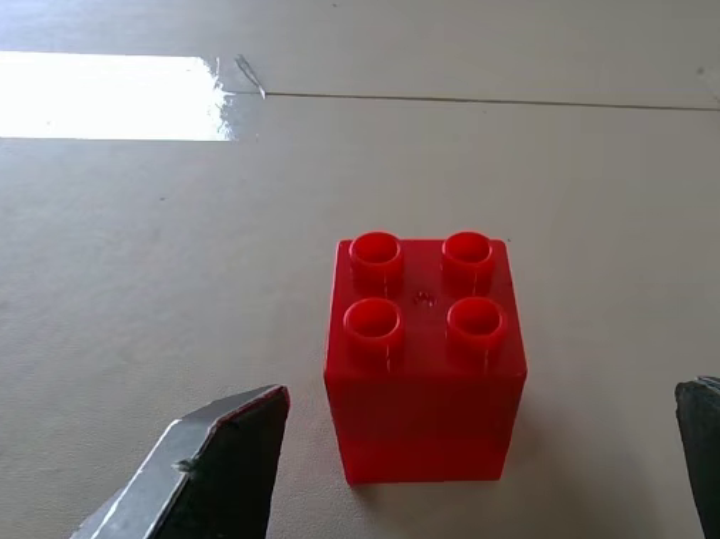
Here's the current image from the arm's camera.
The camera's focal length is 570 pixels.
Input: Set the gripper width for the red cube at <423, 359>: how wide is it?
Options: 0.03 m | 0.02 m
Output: 0.03 m
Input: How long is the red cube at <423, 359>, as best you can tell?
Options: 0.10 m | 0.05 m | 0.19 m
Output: 0.05 m
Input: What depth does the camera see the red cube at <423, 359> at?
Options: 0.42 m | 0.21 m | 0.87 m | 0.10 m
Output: 0.10 m
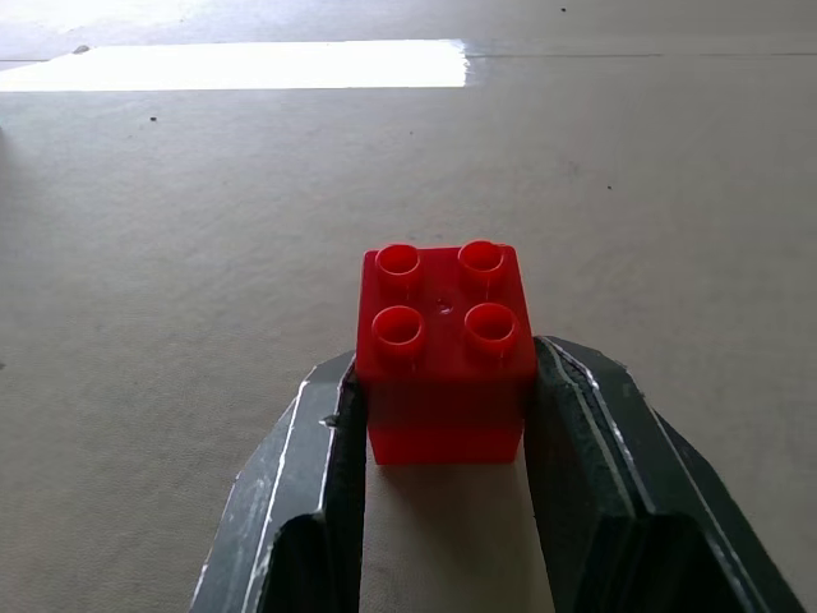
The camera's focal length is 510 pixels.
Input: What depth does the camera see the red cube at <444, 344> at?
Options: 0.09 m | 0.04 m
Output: 0.09 m
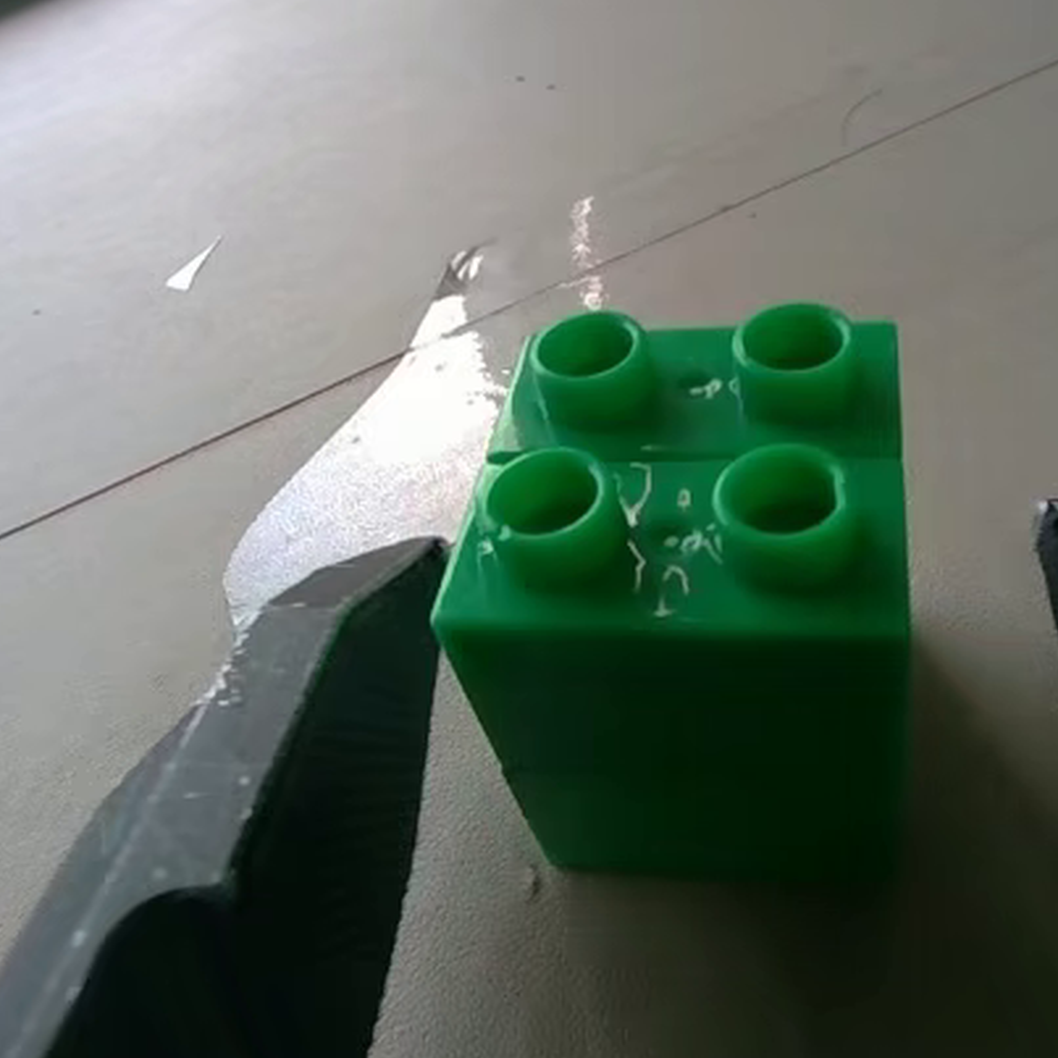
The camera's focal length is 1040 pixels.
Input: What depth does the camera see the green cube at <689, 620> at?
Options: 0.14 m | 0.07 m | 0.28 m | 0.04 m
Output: 0.07 m
